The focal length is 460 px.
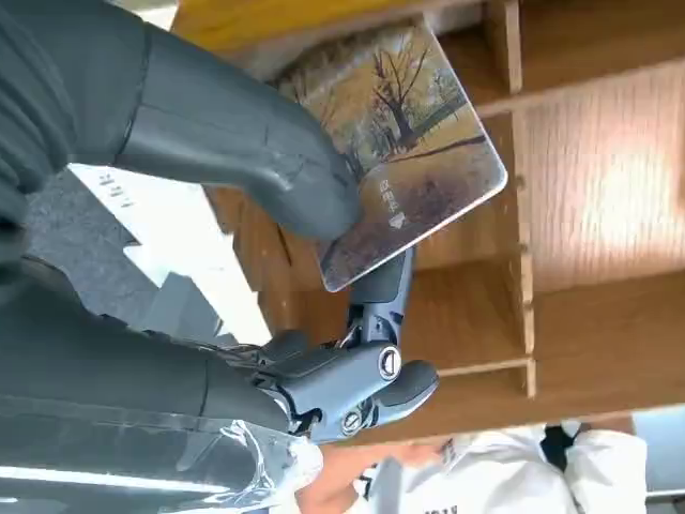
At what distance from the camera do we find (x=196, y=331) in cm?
140.0

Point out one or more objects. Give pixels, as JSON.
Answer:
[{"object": "card", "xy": [405, 150]}]

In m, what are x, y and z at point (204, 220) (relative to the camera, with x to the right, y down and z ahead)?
(-0.071, -0.019, 0.239)

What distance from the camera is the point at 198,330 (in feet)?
4.628

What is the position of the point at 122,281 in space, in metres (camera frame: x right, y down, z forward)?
(-0.785, 0.086, 1.653)

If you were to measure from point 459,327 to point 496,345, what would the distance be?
0.066 feet

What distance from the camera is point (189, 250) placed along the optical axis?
0.256 m

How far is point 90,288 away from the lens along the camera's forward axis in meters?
1.686

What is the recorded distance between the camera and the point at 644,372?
230 millimetres

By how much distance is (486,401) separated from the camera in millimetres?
243

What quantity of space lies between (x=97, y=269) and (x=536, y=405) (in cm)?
165.0

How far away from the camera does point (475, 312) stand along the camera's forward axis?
241 millimetres

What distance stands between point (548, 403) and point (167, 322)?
1235mm

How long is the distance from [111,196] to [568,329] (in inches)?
9.63

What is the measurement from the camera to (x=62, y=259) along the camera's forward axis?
1537 millimetres
